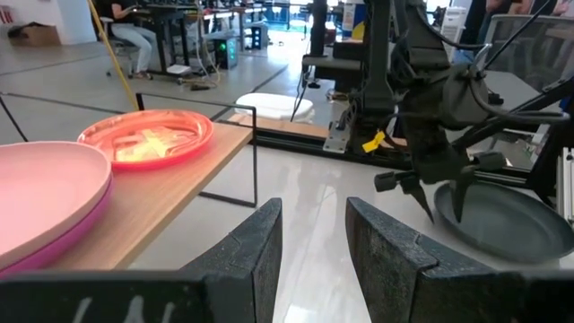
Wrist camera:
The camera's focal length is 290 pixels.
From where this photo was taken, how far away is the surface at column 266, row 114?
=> 1528 mm.
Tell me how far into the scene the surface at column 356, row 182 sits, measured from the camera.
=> 582 mm.
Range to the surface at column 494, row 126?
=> 565 mm.
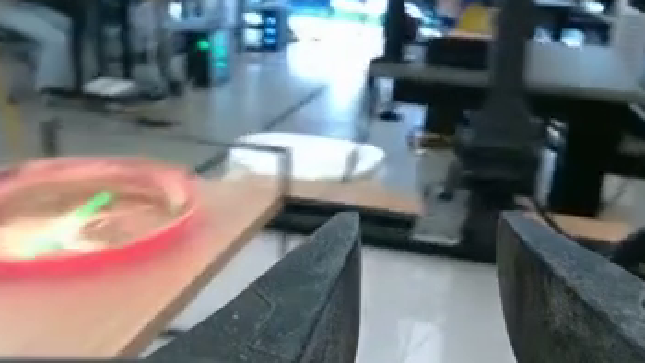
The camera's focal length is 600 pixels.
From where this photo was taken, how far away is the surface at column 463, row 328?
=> 541 mm.
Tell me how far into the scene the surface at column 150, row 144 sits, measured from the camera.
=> 3349 mm.
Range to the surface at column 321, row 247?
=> 90 mm.
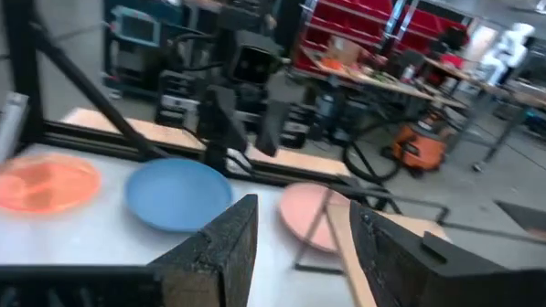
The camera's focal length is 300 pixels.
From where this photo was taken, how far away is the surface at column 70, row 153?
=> 579 mm.
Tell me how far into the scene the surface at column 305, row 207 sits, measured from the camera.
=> 631 mm.
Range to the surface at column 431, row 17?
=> 4084 mm.
